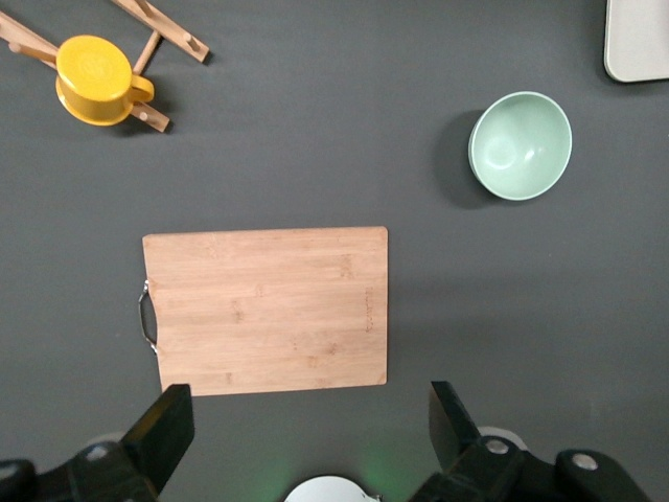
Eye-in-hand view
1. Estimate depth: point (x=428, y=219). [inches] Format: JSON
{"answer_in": 22.8}
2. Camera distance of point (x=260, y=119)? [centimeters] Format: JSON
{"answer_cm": 53.2}
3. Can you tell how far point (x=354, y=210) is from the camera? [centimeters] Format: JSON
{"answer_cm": 56.7}
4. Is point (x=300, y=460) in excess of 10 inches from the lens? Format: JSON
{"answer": true}
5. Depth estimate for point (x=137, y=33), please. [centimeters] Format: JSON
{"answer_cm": 49.7}
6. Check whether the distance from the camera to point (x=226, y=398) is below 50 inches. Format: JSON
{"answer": true}
